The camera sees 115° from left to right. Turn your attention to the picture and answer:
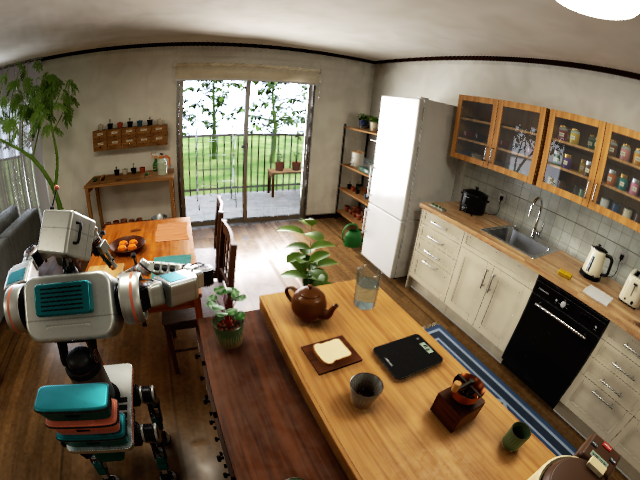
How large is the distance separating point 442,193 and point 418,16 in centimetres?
177.8

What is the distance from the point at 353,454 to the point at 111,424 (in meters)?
0.800

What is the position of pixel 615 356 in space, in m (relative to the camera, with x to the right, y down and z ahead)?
(1.779, 0.701, 1.236)

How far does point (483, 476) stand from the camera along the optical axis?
0.614 m

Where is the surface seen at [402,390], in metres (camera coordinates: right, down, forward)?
(0.265, 0.484, 0.924)

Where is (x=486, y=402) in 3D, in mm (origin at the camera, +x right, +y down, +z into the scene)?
(552, 538, 861)

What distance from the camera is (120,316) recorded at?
1048 mm

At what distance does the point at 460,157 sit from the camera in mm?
2638

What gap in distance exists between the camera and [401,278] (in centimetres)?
334.3

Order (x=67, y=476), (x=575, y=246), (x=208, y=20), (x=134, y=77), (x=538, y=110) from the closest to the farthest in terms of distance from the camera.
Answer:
(x=67, y=476)
(x=538, y=110)
(x=575, y=246)
(x=208, y=20)
(x=134, y=77)

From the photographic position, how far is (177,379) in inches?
72.42

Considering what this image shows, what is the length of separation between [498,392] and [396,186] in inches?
80.33

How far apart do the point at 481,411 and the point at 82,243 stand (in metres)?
1.523

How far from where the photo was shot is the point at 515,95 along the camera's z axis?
2.271m

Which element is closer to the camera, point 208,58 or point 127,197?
point 208,58

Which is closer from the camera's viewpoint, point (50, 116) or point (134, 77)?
point (50, 116)

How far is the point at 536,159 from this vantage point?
1.933 metres

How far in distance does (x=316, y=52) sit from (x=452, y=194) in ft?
8.264

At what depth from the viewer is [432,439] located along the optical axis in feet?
2.450

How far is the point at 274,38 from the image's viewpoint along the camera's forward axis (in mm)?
3023

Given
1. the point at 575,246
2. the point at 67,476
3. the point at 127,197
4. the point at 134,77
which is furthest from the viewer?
the point at 127,197

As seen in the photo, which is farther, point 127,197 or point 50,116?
point 127,197

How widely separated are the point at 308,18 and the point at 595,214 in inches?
107.96
